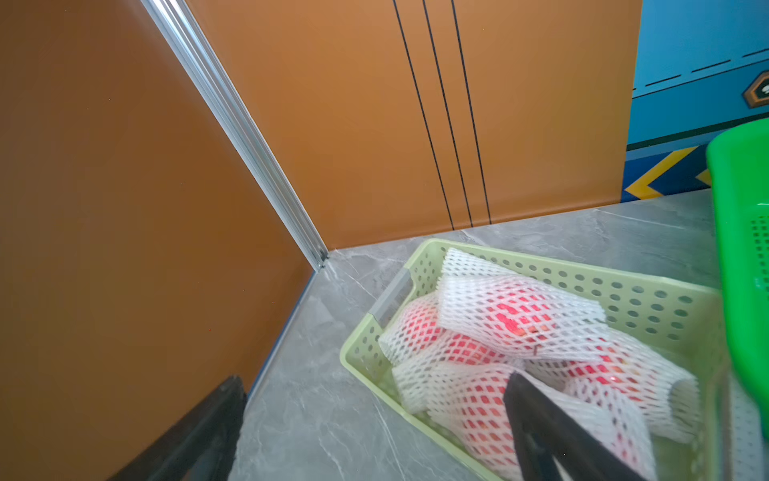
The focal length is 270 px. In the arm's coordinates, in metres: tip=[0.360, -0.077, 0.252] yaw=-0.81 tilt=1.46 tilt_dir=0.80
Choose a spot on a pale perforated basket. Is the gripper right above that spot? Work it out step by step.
Pale perforated basket: pixel (625, 287)
Going straight down, the gripper lands: below the image
Gap right in the image ~ 0.202 m
Gap up in the image ~ 0.141 m
Image right, in the arm's axes = (cos(yaw), sin(yaw)) = (cos(-0.81), sin(-0.81)) = (0.689, -0.724)
Image up, in the arm's axes = (-sin(yaw), cos(yaw)) = (0.724, 0.689)
Move = gap right * image right + gap up * image up = 0.202 * (0.689, -0.724) + 0.141 * (0.724, 0.689) = (0.241, -0.049) m
Goal = tip + move = (0.360, -0.077) + (0.241, -0.049) = (0.601, -0.126) m
Distance to move = sqrt(0.241**2 + (-0.049)**2) = 0.246 m
Lined up (within 0.02 m)? 0.246 >= 0.02, so no
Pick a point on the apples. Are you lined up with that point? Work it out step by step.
Apples: pixel (419, 328)
Going straight down, the gripper lands: below the image
Gap right in the image ~ -0.005 m
Gap up in the image ~ 0.158 m
Image right, in the arm's axes = (cos(yaw), sin(yaw)) = (cos(-0.81), sin(-0.81)) = (0.689, -0.724)
Image up, in the arm's axes = (-sin(yaw), cos(yaw)) = (0.724, 0.689)
Move = gap right * image right + gap up * image up = -0.005 * (0.689, -0.724) + 0.158 * (0.724, 0.689) = (0.111, 0.112) m
Goal = tip + move = (0.360, -0.077) + (0.111, 0.112) = (0.471, 0.035) m
Distance to move = sqrt(0.111**2 + 0.112**2) = 0.158 m
Lined up (within 0.02 m)? 0.158 >= 0.02, so no
